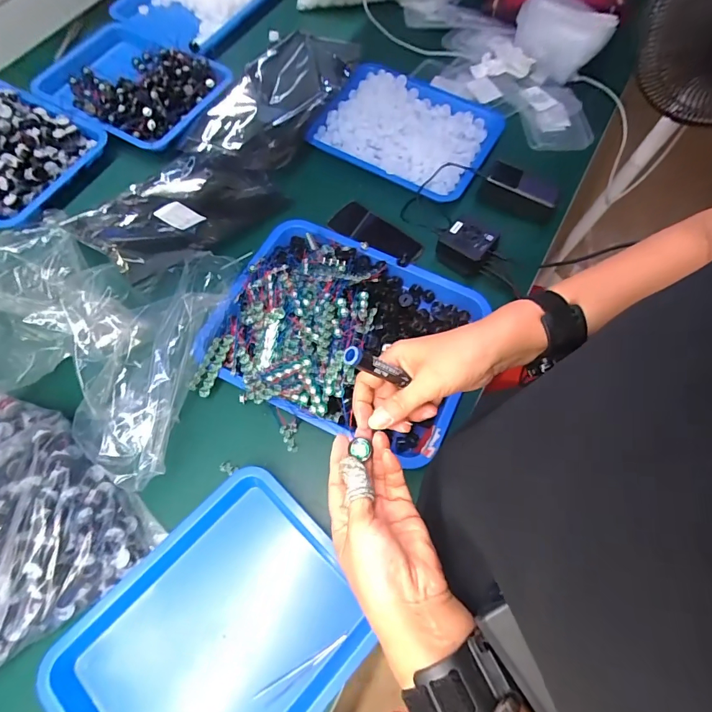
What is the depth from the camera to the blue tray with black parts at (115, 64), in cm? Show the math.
Edges: (31, 90), (232, 73)
Actual size across the line of sight ≈ 39.4 cm
Apparent size = √((232 - 31)² + (90 - 73)²) = 202 px
Focal length ≈ 410 px
Depth = focal length · actual size / apparent size = 410 · 39.4 / 202 = 80.0 cm
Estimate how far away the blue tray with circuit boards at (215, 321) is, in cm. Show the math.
Edges: (227, 290), (461, 396)
Actual size across the line of sight ≈ 37.2 cm
Apparent size = √((461 - 227)² + (396 - 290)²) = 257 px
Depth = focal length · actual size / apparent size = 410 · 37.2 / 257 = 59.3 cm
